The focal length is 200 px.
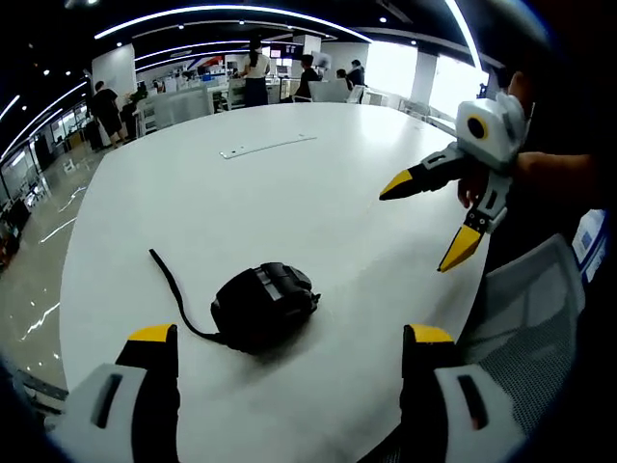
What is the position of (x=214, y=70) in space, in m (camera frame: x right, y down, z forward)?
(-2.353, -4.408, 3.728)

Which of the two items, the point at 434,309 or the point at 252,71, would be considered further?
the point at 252,71

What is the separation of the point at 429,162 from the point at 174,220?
0.389 m

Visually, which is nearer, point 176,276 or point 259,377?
point 259,377

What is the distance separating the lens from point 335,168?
46.2 cm

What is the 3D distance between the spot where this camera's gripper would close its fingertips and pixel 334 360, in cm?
10.0

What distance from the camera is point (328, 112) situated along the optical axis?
966 mm

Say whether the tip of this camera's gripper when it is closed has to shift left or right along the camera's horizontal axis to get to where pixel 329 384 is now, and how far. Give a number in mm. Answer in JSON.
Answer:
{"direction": "right", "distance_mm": 23}

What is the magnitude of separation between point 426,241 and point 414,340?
11.25 inches

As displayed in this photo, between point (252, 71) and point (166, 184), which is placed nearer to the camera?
point (166, 184)

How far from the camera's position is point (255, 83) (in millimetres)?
2399

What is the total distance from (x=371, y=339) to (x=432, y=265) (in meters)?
0.167

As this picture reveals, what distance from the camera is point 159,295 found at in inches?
8.12

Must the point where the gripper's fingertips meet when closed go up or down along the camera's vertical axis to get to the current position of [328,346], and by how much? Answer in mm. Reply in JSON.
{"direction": "down", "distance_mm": 58}

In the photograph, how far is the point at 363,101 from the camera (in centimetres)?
417.3

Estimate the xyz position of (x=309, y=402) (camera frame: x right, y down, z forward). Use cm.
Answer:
(0.7, 16.0, 14.8)

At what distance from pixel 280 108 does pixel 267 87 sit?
278.9 centimetres

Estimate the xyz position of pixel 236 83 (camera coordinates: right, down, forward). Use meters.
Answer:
(-1.037, -2.398, 2.428)

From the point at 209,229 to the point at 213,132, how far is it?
0.523m

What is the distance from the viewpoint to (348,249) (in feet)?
0.947

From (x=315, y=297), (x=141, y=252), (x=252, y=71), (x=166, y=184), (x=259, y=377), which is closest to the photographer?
(x=259, y=377)

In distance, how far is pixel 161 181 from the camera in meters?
0.383

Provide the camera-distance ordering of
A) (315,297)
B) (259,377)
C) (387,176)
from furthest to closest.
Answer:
1. (387,176)
2. (315,297)
3. (259,377)

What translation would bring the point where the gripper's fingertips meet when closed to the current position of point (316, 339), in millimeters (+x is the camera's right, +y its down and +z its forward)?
(11, 51, 81)

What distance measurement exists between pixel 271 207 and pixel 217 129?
1.780ft

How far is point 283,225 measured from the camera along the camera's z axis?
12.29 inches

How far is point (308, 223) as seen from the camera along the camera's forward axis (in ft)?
1.048
